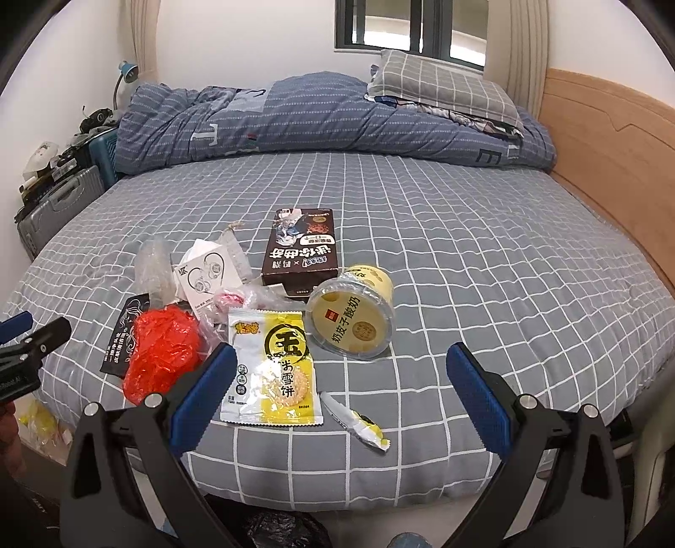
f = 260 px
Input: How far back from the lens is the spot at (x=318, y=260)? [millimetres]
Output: It's roughly 308 millimetres from the lens.
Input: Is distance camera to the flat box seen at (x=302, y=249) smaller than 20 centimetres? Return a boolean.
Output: False
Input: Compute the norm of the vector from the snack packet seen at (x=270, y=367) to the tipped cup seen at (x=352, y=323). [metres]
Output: 0.09 metres or so.
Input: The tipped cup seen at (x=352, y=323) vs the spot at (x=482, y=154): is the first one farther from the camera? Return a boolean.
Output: False
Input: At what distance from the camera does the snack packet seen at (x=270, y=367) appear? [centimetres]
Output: I'd say 23 centimetres.
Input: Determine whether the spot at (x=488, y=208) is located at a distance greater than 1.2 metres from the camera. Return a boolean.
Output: False
